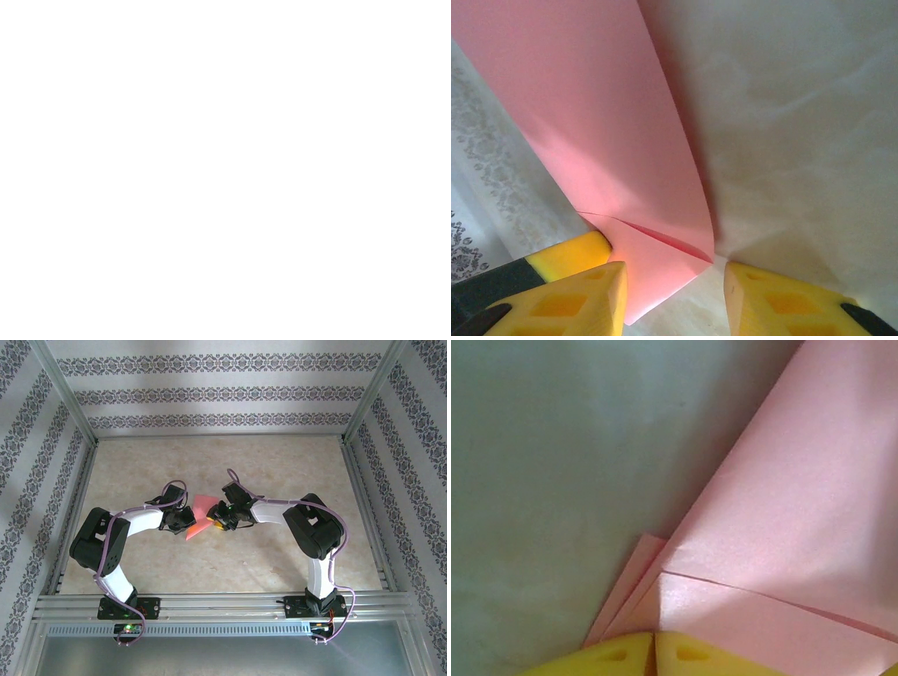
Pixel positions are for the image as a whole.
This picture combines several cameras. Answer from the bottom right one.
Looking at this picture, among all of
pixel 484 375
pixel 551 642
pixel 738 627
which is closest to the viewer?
pixel 484 375

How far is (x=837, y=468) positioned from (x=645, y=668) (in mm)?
56

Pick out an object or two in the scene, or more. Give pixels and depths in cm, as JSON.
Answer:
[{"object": "folded pink sheet", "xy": [840, 495], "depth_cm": 10.0}]

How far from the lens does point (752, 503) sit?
0.090m

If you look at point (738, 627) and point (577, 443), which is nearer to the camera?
point (577, 443)

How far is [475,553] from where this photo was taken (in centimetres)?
6.9

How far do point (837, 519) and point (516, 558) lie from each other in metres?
0.068

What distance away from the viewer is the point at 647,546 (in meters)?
0.085

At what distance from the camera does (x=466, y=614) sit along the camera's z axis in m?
0.072

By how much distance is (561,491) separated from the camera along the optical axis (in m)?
0.073

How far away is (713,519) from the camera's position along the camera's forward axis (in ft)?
0.288

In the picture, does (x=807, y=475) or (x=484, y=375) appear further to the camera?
(x=807, y=475)

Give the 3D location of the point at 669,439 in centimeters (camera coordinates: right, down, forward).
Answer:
(-0.1, -1.2, 8.0)

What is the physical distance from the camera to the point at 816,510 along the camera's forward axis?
9.9 centimetres

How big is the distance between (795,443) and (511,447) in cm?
5.3

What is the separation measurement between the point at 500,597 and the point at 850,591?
0.269 feet

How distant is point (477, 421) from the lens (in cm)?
6.3

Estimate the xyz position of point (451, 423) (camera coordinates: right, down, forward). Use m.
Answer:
(-0.031, -0.012, 0.061)
